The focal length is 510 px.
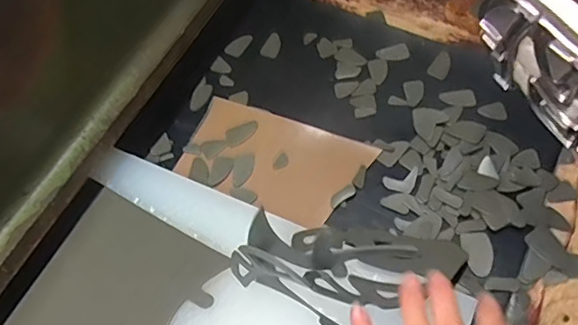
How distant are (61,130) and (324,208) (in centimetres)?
25.4

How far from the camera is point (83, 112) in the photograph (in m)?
0.468

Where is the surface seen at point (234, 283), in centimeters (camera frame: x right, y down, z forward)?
(-4.6, 10.1, 43.0)

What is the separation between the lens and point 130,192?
0.490 m

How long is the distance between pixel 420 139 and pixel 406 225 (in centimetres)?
9.9

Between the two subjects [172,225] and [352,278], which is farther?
[172,225]

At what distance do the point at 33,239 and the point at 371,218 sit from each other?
29.9 centimetres

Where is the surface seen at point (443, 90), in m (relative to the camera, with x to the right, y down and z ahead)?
(0.170, -0.080, 0.566)

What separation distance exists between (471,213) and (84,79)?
371 millimetres

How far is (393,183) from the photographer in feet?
1.687

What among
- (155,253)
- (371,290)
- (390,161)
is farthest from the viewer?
(390,161)

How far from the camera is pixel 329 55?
1.996 ft

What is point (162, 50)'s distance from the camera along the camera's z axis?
511 millimetres

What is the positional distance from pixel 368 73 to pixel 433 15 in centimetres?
12.7

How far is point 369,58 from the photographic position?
1.974 ft

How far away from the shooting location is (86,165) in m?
0.453

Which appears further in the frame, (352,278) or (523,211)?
(523,211)

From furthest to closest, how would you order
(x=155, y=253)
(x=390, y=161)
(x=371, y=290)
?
1. (x=390, y=161)
2. (x=155, y=253)
3. (x=371, y=290)

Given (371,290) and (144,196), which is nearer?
(371,290)

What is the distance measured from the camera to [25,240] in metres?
0.419

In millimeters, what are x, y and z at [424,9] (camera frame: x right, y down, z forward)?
(170, -192, 643)

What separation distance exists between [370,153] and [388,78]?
4.16 inches

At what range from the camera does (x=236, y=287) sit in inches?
16.88
